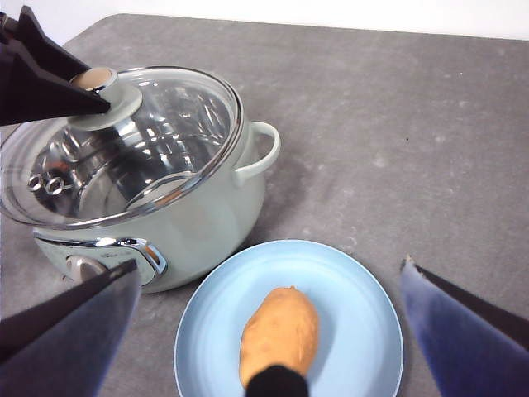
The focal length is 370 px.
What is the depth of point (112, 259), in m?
0.320
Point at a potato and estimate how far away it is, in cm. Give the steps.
Pixel: (279, 334)
Edges: (242, 337), (317, 337)
Size in pixels = 317 - 242 = 75 px
Actual size ~ 6.2 cm
Depth = focal length * actual size / size in pixels = 370 * 6.2 / 75 = 30.6 cm
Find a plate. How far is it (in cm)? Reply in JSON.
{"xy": [359, 359], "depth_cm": 32.7}
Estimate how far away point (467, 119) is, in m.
0.503
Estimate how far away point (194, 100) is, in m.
0.424
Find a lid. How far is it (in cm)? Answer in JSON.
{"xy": [79, 171], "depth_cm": 42.7}
